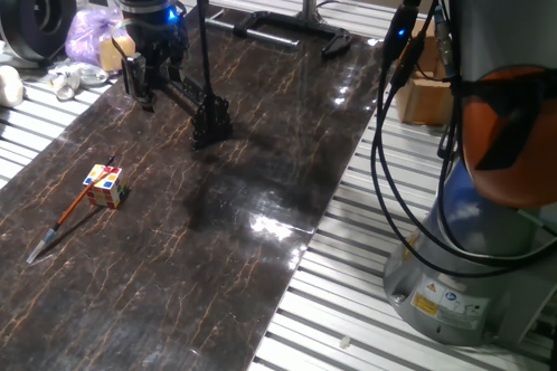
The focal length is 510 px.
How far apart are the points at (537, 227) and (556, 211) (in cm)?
2.6
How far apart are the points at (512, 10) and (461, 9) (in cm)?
5.2
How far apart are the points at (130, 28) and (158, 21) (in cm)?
4.4
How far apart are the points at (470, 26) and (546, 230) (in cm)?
21.6
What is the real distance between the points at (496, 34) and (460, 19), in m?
0.04
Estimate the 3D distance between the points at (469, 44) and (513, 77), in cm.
5.3
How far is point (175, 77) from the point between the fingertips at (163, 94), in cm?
4.3
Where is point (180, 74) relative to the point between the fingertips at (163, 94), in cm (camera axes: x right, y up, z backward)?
2.6, 3.5, -1.2
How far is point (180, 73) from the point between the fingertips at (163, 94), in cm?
4.6
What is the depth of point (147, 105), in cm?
78.6
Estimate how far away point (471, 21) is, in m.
0.47
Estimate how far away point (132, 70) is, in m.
0.72
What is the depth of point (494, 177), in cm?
49.4
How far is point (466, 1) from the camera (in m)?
0.47
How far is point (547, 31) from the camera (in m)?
0.43
